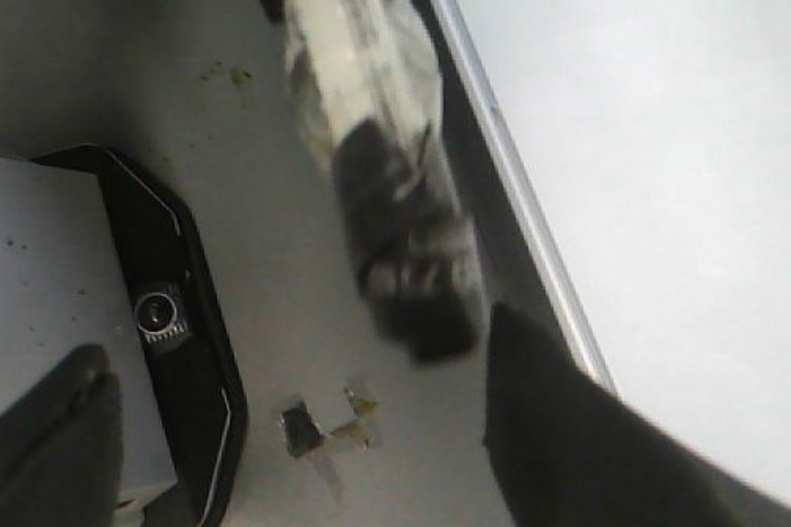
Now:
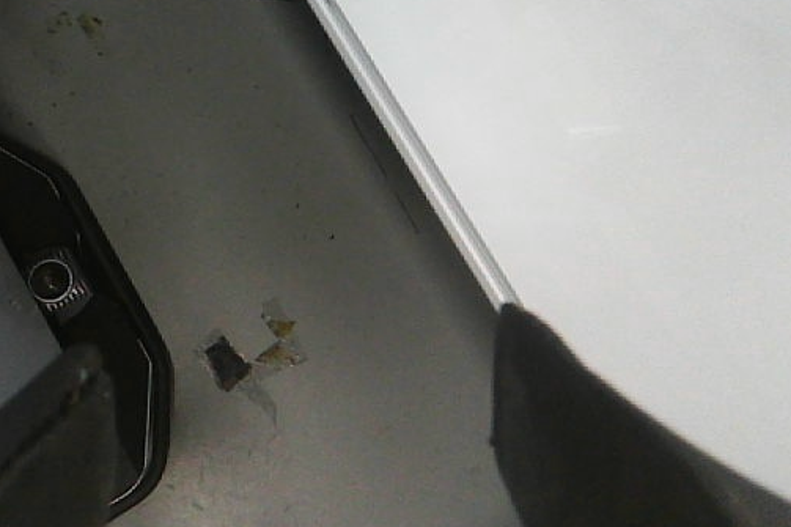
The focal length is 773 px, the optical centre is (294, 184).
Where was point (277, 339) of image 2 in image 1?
[356, 416]
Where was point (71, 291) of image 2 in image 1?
[171, 328]
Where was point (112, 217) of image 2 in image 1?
[222, 262]
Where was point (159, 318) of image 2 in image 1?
[246, 370]
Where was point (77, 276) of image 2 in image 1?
[180, 313]
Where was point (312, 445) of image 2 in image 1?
out of view
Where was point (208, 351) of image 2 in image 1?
[285, 414]
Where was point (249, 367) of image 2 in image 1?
[322, 439]
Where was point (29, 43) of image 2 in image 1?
[182, 85]
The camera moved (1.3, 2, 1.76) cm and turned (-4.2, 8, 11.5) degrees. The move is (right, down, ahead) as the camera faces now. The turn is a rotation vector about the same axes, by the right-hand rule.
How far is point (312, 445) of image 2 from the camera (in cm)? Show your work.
Same point in image 1: out of view, so can't triangulate
Depth ≈ 102.8 cm
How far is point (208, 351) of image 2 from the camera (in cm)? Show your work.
Same point in image 1: (285, 414)
Lens distortion: small
Corrected for the turn = (285, 414) rotated by (4.2, -8, -11.5) degrees = (218, 363)
Disparity in y = 363 − 351 = 12 px
Pixels from centre = 363 − 184 = 179 px
Depth = (focal length × move down − pixels from centre × move ahead) ÷ disparity = (773 × 2 − 179 × 1.76) ÷ 12 = (1546 − 315.04) ÷ 12 = 1230.96 ÷ 12 = 102.6 cm
